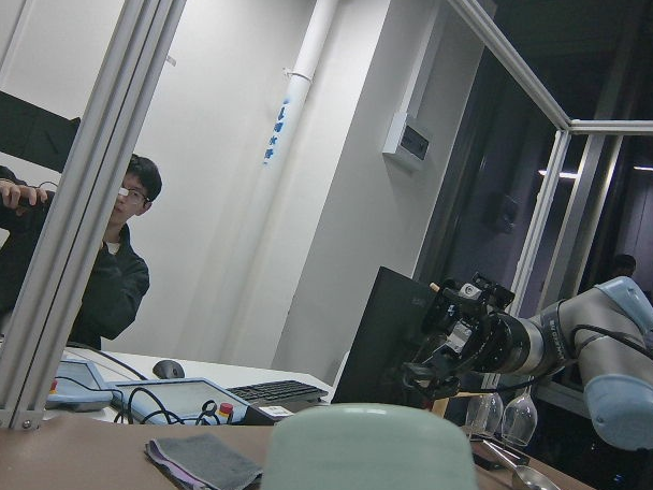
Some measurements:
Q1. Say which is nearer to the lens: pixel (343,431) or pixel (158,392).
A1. I'd say pixel (343,431).

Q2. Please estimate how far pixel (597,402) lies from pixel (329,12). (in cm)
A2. Close to 262cm.

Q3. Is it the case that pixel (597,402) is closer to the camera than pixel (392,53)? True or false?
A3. True.

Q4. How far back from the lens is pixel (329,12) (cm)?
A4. About 273cm.

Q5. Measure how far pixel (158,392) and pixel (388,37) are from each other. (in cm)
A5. Roughly 222cm.

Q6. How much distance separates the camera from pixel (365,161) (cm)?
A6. 270cm or so.

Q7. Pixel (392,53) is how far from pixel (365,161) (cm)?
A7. About 60cm.

